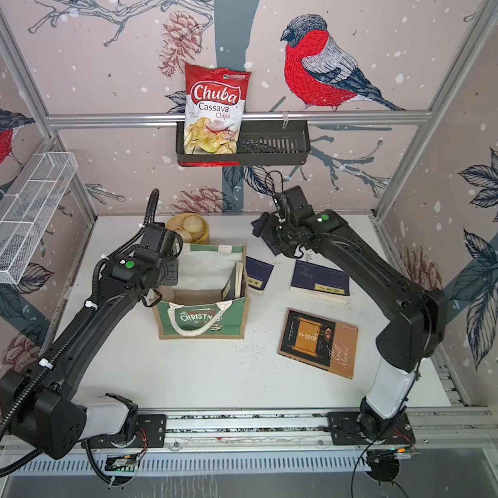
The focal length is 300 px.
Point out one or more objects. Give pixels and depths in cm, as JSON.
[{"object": "navy blue hardcover book", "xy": [302, 278], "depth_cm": 102.8}, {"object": "brown and black cover book", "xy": [316, 340], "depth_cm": 87.8}]
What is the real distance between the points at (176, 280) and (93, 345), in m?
0.236
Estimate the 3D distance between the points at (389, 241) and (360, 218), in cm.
14.1
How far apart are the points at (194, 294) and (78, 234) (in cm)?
56.3
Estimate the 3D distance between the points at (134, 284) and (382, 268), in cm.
42.4
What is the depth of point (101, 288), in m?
0.500
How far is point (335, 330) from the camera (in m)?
0.894
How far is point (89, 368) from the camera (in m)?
0.462
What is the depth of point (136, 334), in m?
0.911
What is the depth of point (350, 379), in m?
0.824
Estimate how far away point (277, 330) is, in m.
0.914
